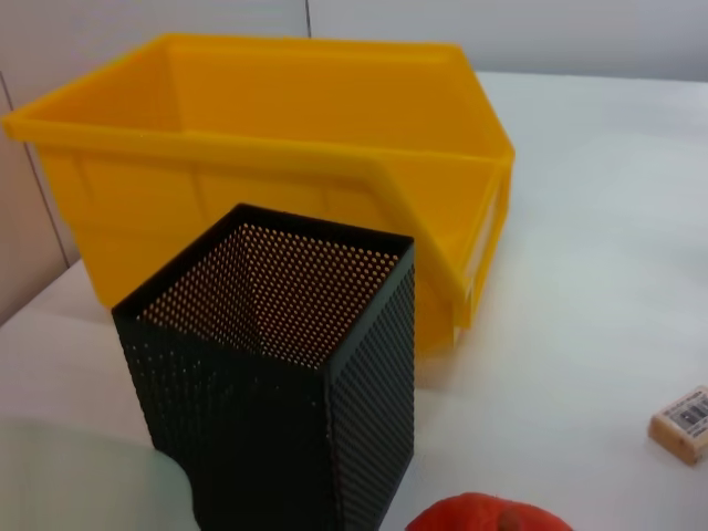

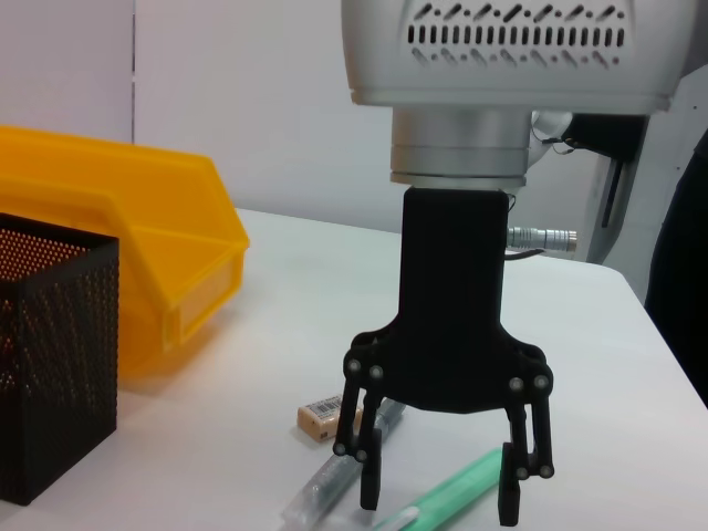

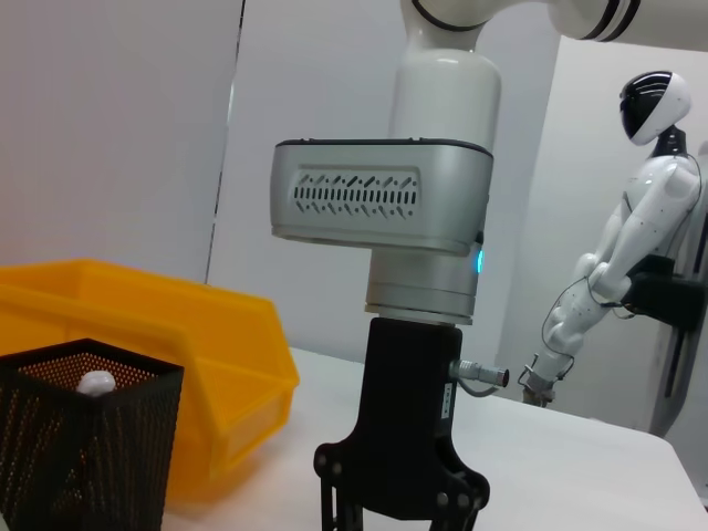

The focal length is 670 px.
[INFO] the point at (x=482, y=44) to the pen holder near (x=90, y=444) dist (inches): 26
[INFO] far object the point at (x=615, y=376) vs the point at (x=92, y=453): point at (x=615, y=376)
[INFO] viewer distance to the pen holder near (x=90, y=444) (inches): 13
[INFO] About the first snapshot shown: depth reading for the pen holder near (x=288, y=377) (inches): 7
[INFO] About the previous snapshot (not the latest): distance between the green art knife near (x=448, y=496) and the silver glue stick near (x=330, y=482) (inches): 2
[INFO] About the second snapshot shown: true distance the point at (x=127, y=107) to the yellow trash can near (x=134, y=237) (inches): 20
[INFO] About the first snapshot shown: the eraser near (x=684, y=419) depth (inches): 11
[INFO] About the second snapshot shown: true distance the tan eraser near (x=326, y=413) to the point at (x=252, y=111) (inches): 21
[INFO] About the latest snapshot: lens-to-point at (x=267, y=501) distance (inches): 18
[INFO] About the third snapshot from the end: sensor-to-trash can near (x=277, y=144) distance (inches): 11
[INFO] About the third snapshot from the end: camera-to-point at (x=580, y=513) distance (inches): 10
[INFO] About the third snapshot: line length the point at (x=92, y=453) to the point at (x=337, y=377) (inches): 19
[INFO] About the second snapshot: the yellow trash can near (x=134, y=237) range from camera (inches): 15
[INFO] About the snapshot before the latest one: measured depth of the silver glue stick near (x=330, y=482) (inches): 13
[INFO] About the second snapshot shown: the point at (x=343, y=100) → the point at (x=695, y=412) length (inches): 20
